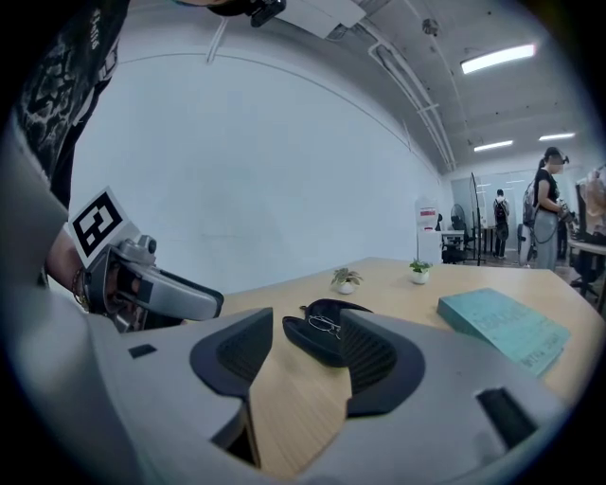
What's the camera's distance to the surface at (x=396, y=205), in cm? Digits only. 132.2
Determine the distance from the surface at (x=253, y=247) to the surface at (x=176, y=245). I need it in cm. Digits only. 31.8
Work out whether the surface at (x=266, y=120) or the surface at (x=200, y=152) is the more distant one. surface at (x=266, y=120)
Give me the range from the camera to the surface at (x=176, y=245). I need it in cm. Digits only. 45.1
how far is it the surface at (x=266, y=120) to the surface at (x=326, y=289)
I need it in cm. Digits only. 88.8
